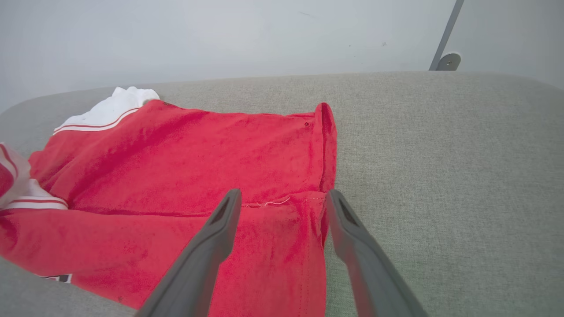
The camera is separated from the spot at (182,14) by 43.0 cm.
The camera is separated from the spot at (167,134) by 27.1 cm.
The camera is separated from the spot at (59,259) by 19.3 cm.
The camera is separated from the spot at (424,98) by 26.1 cm.
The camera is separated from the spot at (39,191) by 23.1 cm.
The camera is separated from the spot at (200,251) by 7.1 cm.
